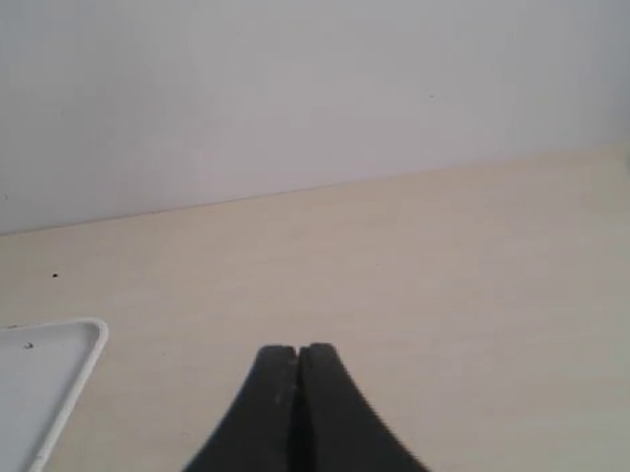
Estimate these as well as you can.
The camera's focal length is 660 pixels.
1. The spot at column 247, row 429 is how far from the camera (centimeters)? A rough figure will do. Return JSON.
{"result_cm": 9}
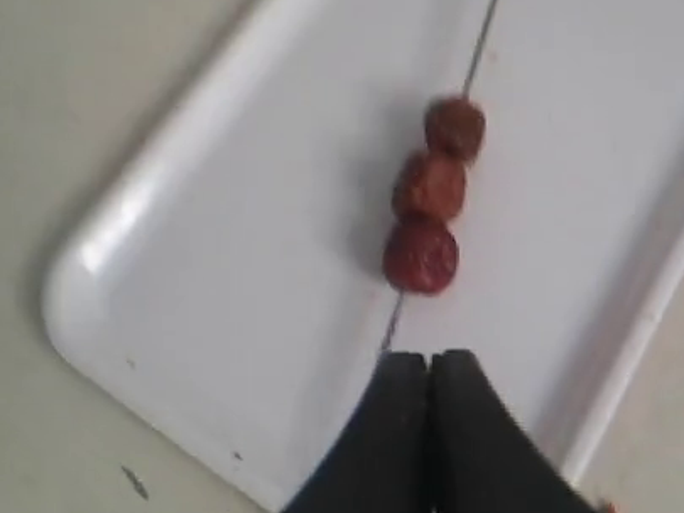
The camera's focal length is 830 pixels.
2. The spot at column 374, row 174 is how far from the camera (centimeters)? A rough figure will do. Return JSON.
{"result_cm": 32}
